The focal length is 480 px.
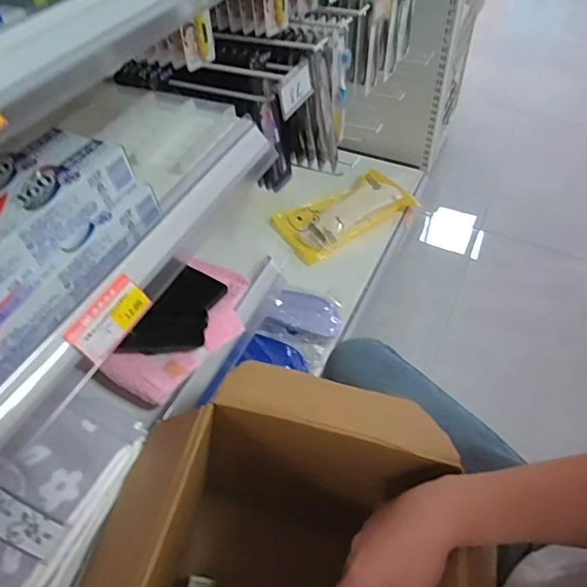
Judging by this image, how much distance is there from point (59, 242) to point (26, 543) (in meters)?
0.243

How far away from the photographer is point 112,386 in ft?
1.986

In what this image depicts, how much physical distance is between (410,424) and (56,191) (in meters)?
0.372

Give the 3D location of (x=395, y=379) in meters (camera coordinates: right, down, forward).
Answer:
(0.120, 0.097, 0.563)

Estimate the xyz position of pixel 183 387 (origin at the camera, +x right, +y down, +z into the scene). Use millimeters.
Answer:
(-124, 106, 581)

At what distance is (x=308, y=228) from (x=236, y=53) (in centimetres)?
67.6

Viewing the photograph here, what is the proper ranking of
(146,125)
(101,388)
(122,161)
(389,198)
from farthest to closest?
(389,198) → (101,388) → (146,125) → (122,161)

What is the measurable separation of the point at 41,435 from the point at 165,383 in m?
0.143

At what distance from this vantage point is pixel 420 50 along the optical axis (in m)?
1.208

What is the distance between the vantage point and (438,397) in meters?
0.558

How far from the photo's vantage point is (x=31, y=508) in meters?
0.429

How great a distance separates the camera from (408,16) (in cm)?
106.0

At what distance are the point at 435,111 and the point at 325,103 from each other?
0.834m

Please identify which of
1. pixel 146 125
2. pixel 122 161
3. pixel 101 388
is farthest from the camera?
pixel 101 388

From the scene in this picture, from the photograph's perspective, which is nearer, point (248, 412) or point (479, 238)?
point (248, 412)

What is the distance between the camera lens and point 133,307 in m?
0.429

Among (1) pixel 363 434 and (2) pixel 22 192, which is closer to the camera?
(2) pixel 22 192

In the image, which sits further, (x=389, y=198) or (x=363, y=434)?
(x=389, y=198)

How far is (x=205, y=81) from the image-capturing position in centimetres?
66.3

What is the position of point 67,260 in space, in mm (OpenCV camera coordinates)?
(-170, -27, 379)

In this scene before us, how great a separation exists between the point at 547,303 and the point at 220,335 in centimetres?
120.8

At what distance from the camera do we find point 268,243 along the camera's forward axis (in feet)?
4.291

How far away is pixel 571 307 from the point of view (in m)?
1.421
